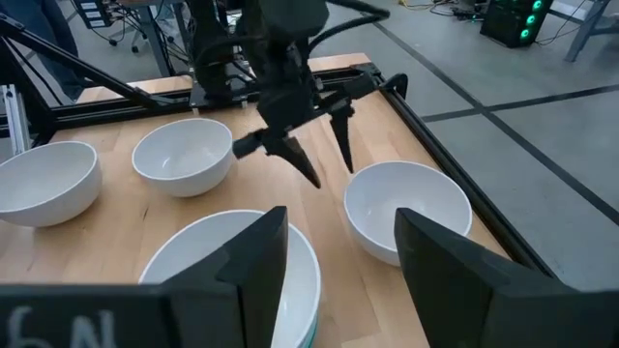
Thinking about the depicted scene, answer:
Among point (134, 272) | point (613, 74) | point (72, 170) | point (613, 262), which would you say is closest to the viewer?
point (134, 272)

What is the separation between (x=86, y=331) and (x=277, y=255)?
0.058 meters

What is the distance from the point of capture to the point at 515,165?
5.642 feet

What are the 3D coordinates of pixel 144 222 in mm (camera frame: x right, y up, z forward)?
(-246, -77, 465)

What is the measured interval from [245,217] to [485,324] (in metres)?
0.274

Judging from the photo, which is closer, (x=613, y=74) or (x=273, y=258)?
(x=273, y=258)

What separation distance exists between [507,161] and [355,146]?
1557 mm

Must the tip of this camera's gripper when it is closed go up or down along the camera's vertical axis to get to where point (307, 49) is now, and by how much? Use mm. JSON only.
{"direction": "up", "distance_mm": 145}

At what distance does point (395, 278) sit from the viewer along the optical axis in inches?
15.13

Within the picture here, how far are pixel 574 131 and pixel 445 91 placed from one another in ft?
2.710

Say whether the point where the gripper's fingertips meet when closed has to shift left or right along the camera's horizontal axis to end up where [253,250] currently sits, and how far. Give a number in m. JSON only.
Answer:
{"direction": "left", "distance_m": 0.023}

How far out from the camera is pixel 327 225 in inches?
17.67

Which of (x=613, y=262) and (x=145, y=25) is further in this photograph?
(x=145, y=25)

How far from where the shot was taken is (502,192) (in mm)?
1580

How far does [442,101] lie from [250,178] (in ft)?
6.683

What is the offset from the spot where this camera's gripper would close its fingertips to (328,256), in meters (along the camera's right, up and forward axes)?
(0.016, -0.094, 0.303)

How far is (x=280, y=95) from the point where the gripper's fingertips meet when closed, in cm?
25.0

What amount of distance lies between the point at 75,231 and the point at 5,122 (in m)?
0.379

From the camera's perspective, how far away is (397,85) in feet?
2.258

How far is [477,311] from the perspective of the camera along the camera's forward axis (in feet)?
0.205

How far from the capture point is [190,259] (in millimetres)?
310

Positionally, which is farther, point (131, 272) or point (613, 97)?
point (613, 97)

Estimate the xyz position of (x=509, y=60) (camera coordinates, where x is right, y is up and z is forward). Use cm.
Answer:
(170.3, 94.2, 262.2)

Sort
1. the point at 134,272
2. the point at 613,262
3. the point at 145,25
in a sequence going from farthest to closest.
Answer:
1. the point at 145,25
2. the point at 613,262
3. the point at 134,272

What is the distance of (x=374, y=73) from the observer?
731 mm

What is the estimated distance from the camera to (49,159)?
493mm

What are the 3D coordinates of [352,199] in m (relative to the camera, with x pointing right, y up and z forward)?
(0.058, -0.037, 0.415)
